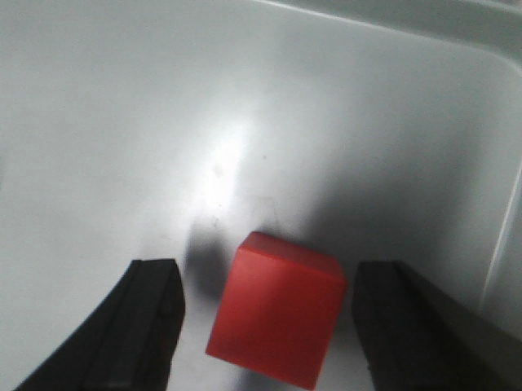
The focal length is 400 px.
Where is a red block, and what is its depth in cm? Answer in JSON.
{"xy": [285, 288], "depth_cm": 12.5}
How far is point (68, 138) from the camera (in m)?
0.172
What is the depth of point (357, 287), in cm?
11.3
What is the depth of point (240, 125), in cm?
16.4
